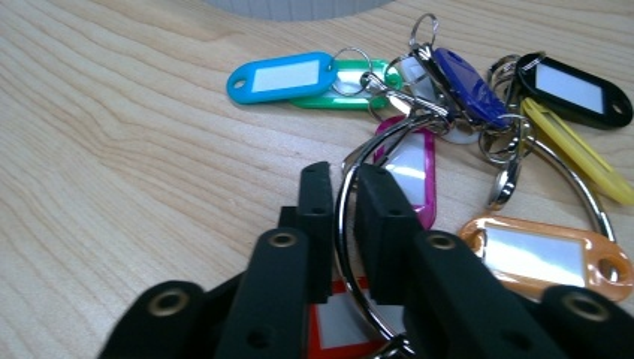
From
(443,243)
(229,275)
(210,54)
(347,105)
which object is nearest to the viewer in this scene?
(443,243)

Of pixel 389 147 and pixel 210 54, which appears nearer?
pixel 389 147

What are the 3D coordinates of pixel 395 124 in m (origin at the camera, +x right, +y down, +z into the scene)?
(0.028, -0.019, 0.117)

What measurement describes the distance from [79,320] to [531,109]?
6.59 inches

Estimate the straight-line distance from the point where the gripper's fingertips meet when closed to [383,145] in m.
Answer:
0.024

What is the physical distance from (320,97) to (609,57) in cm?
12.4

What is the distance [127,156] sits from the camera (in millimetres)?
129

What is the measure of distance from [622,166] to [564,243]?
0.142 ft

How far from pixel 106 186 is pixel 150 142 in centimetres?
2.3

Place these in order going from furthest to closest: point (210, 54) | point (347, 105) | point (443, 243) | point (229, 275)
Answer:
point (210, 54)
point (347, 105)
point (229, 275)
point (443, 243)

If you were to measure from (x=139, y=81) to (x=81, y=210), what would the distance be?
62 millimetres

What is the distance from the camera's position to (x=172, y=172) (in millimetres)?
124

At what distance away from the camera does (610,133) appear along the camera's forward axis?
4.77 inches

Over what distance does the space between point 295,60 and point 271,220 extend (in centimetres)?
6.8

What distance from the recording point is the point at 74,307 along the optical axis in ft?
0.343

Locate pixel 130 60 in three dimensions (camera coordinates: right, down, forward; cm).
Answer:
(-8.7, -5.6, 15.2)

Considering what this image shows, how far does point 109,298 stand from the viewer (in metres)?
0.105

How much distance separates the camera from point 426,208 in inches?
4.32

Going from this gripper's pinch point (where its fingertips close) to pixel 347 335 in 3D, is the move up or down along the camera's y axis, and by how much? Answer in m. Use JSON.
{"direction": "down", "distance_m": 0.039}

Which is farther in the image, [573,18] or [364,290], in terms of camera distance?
[573,18]

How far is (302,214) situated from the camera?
0.241 ft

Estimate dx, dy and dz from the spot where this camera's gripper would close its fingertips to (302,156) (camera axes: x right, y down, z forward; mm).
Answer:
(-14, -15, 12)

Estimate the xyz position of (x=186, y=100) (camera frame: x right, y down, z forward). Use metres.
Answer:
(-0.056, -0.034, 0.139)

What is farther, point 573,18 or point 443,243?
point 573,18

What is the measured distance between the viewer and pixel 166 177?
123 millimetres

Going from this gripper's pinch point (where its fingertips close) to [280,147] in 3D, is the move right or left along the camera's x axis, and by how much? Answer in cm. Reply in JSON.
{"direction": "left", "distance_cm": 2.3}

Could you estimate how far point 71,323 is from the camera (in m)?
0.102
